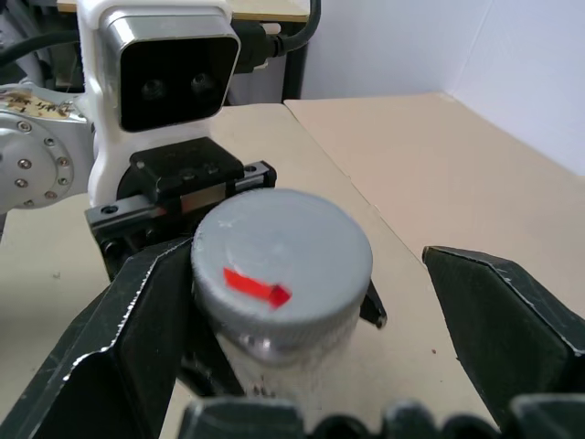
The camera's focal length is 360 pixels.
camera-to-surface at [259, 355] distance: 83 millimeters
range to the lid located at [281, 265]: 87 millimeters
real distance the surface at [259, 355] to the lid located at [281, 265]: 21 millimeters
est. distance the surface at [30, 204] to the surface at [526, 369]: 223 millimeters
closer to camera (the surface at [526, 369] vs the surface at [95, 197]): the surface at [526, 369]
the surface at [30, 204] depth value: 191 millimeters
